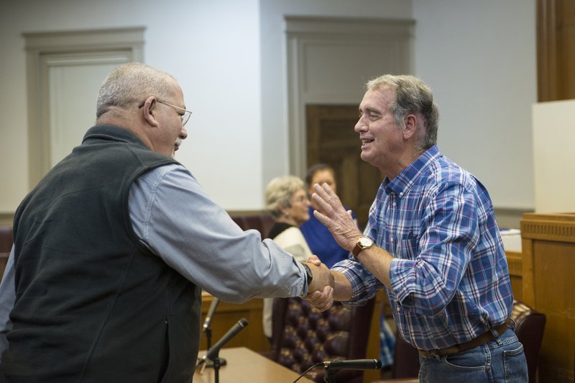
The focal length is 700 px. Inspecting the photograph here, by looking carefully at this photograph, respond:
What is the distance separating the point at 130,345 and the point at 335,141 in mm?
6071

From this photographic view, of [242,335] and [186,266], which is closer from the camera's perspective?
[186,266]

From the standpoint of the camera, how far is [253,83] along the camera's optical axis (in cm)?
727

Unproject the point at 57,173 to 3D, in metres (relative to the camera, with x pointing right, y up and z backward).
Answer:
(-0.57, 0.05, -1.73)

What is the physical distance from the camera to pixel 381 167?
2.12 metres

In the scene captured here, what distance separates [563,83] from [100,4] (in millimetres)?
4630

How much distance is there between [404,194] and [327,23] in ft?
18.7

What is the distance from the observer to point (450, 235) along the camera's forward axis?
1.78m

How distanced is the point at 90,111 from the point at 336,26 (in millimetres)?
2813

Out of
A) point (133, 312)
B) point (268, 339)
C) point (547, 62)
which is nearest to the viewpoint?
point (133, 312)

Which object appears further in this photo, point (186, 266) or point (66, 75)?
point (66, 75)

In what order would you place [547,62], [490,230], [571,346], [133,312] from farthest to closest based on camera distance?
[547,62]
[571,346]
[490,230]
[133,312]

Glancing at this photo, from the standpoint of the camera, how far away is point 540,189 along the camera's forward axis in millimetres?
4242

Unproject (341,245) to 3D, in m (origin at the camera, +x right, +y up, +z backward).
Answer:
(0.16, -0.16, -2.02)

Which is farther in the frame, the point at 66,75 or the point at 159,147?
the point at 66,75

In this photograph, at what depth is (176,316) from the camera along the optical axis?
1685mm

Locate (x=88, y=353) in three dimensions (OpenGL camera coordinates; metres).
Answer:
(-0.45, -0.37, -1.58)

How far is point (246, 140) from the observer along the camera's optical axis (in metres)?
7.29

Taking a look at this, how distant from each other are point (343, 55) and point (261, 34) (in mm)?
931

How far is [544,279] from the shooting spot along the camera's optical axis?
9.09ft

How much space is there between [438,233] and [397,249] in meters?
0.25

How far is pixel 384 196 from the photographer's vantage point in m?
2.13

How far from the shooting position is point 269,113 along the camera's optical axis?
731 centimetres
